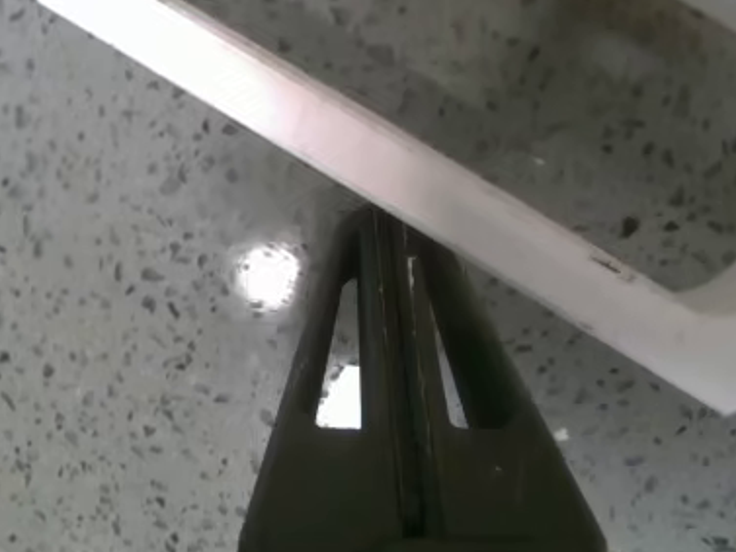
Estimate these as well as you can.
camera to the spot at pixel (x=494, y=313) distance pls 13.9 centimeters.
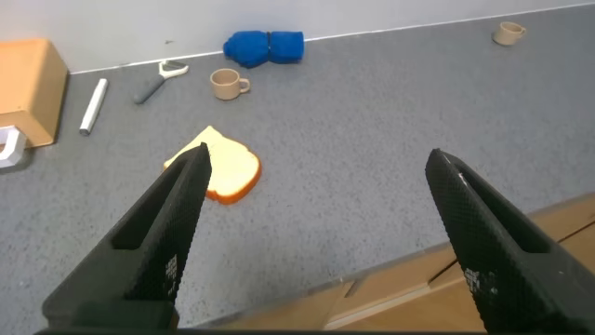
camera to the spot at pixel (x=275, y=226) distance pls 43.5 centimeters.
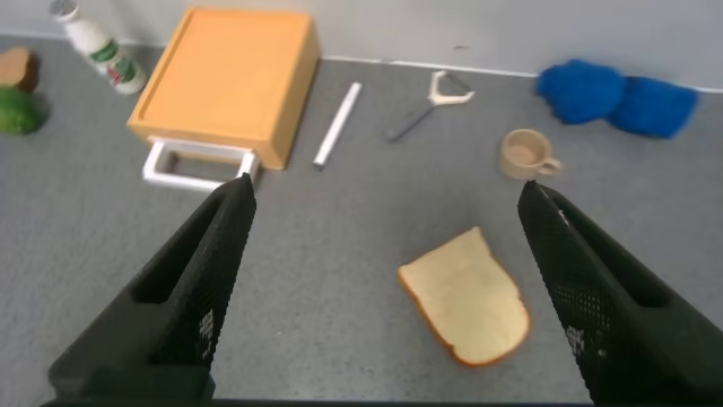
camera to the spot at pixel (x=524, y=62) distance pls 51.2 centimeters.
